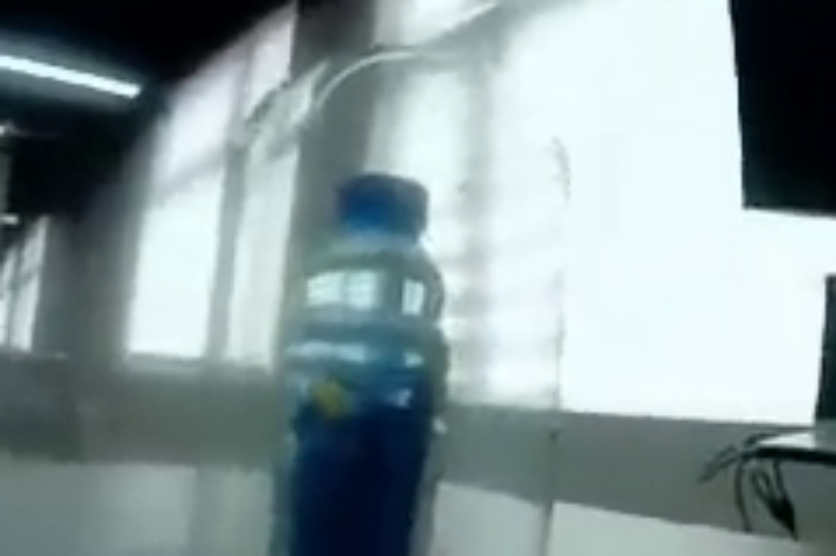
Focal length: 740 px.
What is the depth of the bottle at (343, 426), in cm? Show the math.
Real size ≈ 5.7 cm
Edge pixels: (288, 423), (434, 431)
Apparent size = √((434 − 288)² + (431 − 423)²) = 146 px
Distance from the camera = focal length × real size ÷ apparent size = 740 × 5.7 ÷ 146 = 28.9 cm
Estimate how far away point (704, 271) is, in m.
1.497
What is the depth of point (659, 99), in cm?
161.7
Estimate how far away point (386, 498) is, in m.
0.285
